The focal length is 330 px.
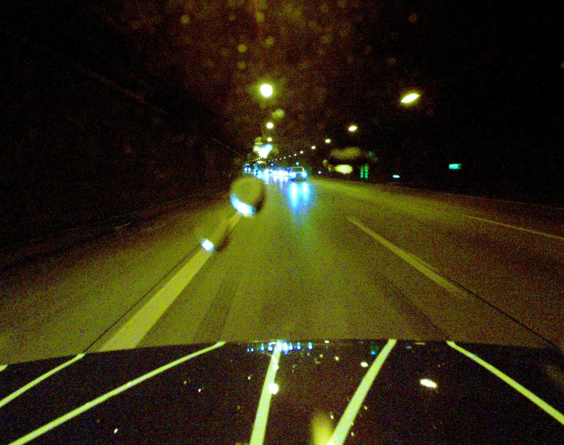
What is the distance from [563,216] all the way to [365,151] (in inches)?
1181

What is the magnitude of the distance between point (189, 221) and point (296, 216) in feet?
12.3

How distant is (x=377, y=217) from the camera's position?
1122 centimetres

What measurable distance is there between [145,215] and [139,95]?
445 cm

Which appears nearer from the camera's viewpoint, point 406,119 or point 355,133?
point 406,119

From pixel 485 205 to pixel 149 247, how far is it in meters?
12.7

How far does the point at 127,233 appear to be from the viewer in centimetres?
933

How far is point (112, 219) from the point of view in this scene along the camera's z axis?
1041 cm

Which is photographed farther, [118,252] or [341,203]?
[341,203]

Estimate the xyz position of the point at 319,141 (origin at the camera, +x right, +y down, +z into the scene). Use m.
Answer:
(4.50, -9.57, 38.33)

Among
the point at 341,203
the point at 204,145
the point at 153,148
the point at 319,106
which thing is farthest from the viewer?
the point at 204,145

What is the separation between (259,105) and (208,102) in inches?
102

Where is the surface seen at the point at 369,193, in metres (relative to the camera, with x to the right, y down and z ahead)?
(5.65, -1.88, 21.35)

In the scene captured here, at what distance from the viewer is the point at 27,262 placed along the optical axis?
625 centimetres

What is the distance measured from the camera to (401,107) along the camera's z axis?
16.9 meters

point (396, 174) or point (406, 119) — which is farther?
point (396, 174)

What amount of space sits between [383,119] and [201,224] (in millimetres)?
15651

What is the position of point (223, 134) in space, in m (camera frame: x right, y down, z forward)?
(-4.89, -7.33, 26.99)

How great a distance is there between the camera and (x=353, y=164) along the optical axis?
147 ft

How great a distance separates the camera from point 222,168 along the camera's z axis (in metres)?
32.0

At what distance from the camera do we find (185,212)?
1415 centimetres

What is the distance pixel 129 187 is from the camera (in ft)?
37.4

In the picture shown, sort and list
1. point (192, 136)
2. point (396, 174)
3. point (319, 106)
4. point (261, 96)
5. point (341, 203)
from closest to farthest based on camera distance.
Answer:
point (261, 96) < point (341, 203) < point (319, 106) < point (192, 136) < point (396, 174)
